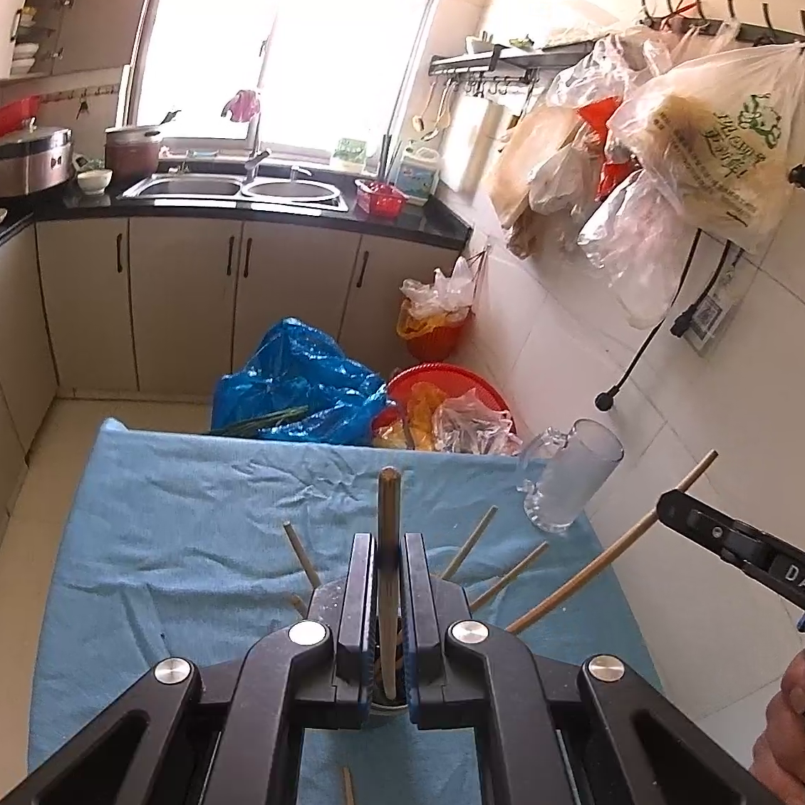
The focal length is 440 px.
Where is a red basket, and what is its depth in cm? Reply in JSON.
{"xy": [449, 407], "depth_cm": 101.8}
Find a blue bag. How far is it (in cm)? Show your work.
Location: (300, 386)
Edges: (230, 374), (385, 390)
Size in the image = √((385 - 230)² + (390 - 374)²) = 156 px
Actual size ≈ 30.2 cm
Depth = focal length · actual size / size in the image = 440 · 30.2 / 156 = 85.2 cm
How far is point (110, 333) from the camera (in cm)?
129.2
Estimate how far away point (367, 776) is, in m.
0.302
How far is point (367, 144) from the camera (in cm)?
152.0
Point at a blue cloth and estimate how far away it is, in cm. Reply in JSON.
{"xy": [221, 528], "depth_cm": 45.8}
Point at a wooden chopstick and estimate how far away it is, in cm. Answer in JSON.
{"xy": [390, 528], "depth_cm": 12.1}
